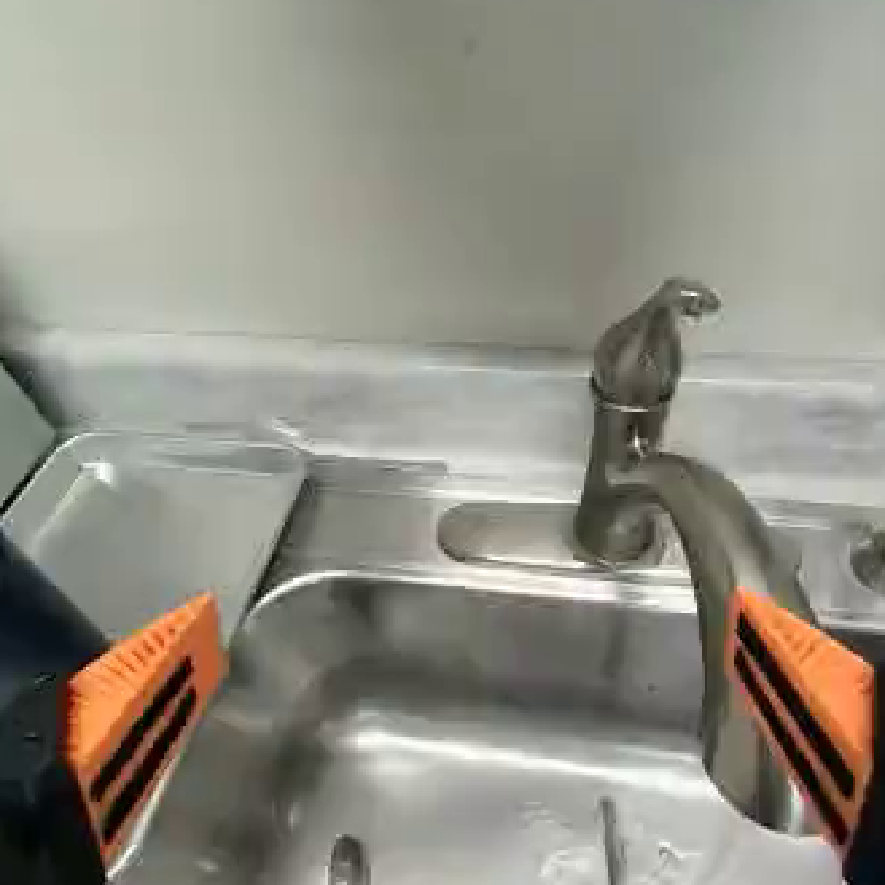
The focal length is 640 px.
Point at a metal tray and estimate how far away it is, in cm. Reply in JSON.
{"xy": [141, 523], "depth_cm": 53.5}
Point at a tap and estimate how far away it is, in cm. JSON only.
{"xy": [638, 482], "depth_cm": 32.2}
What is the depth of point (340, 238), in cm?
45.0
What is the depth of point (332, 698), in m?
0.58
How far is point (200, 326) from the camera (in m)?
0.53
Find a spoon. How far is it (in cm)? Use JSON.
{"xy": [351, 880], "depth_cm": 52.3}
